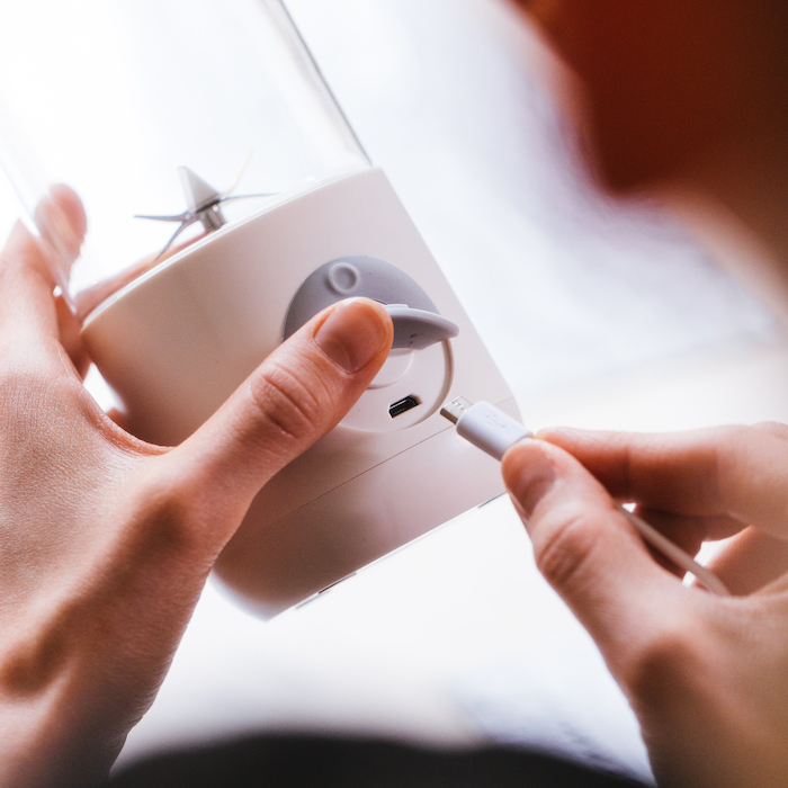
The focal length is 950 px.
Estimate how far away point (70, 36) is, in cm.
25.3
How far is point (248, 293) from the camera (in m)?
0.213
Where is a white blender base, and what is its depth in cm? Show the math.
Position in the image: (244, 324)
Edge pixels: (204, 240), (406, 540)
Size in the image = √((406 - 204)² + (540 - 240)²) = 362 px
Physical size ≈ 8.4 cm
Depth = focal length · physical size / size in the image = 950 · 8.4 / 362 = 22.0 cm
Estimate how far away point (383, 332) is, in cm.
20.1
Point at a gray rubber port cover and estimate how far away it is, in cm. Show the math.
Position in the image: (378, 288)
Edge pixels: (304, 281), (457, 327)
Size in the image = √((457 - 304)² + (327 - 281)²) = 160 px
Physical size ≈ 3.6 cm
Depth = focal length · physical size / size in the image = 950 · 3.6 / 160 = 21.4 cm
